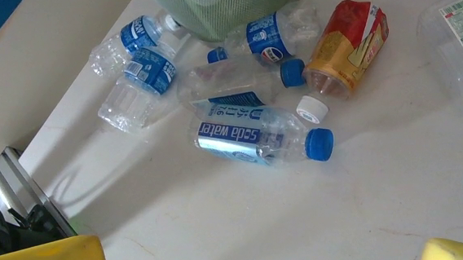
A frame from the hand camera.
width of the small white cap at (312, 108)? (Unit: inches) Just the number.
1.1
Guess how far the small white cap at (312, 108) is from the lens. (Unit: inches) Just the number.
13.0
